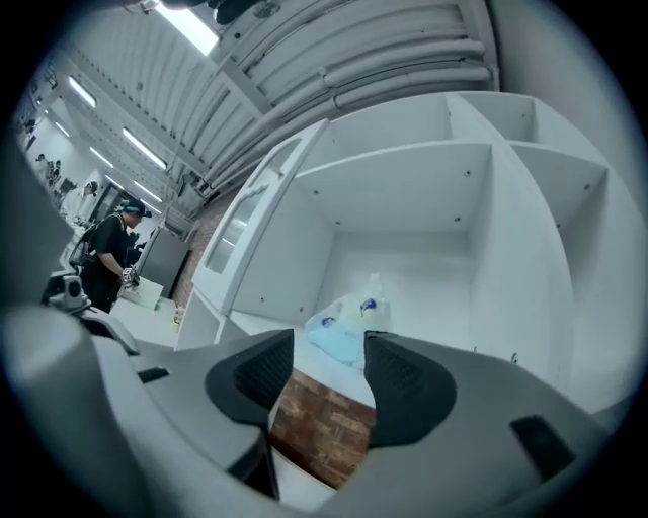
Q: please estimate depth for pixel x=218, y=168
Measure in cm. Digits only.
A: 158.4
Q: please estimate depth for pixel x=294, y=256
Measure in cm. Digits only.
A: 35.5
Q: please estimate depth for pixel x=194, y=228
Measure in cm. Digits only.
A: 221.1
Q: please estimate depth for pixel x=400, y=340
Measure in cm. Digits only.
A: 7.0
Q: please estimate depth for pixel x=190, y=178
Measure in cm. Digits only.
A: 213.1
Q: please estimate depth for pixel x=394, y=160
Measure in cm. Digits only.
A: 22.0
